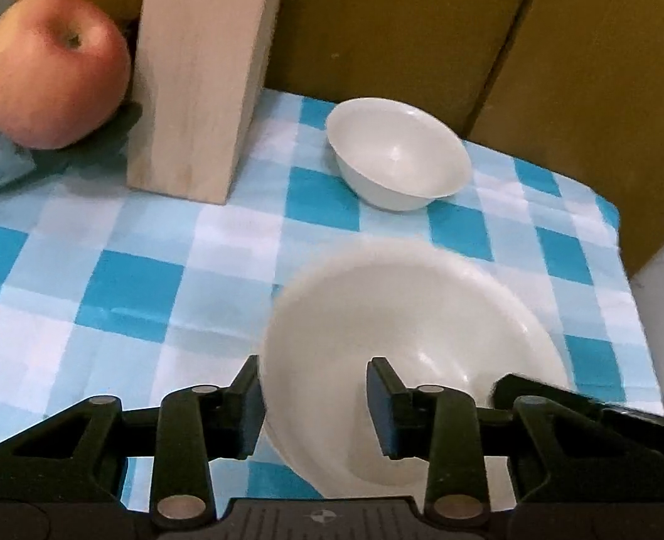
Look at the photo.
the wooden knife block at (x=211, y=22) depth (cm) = 23
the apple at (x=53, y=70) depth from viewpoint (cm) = 17
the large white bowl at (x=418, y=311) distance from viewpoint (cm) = 18
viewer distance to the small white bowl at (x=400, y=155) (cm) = 38
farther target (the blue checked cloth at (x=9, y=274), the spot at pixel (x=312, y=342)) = blue checked cloth at (x=9, y=274)
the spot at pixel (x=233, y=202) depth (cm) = 32
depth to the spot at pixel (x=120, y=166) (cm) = 31
